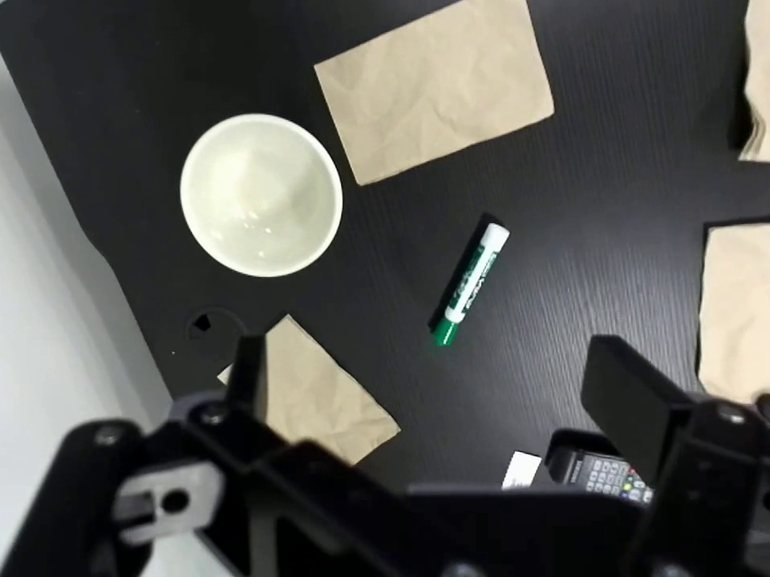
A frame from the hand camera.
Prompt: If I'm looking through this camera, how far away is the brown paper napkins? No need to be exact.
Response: Somewhere near 0.47 metres.

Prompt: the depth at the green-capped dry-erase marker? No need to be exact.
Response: I'd estimate 0.51 metres.

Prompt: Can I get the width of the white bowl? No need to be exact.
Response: I'd estimate 0.13 metres.

